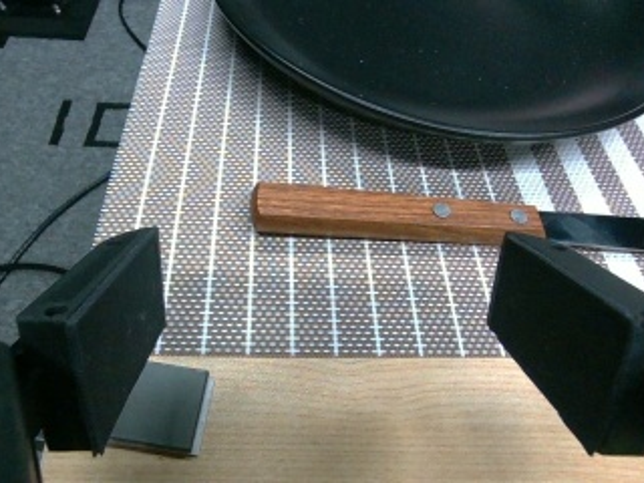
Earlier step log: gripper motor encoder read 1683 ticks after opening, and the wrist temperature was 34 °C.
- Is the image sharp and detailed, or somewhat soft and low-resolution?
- Somewhat soft and low-resolution
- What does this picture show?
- A utensil with a brown wooden handle and a flat metal blade lies on a woven striped mat below a round black pan or dish, with dark gripper fingers at the left and right.
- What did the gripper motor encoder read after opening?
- The gripper motor encoder read 1683 ticks.
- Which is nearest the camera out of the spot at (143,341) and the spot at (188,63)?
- the spot at (143,341)
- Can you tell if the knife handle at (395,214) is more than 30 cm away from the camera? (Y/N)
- N
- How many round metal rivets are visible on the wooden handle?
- Two rivets
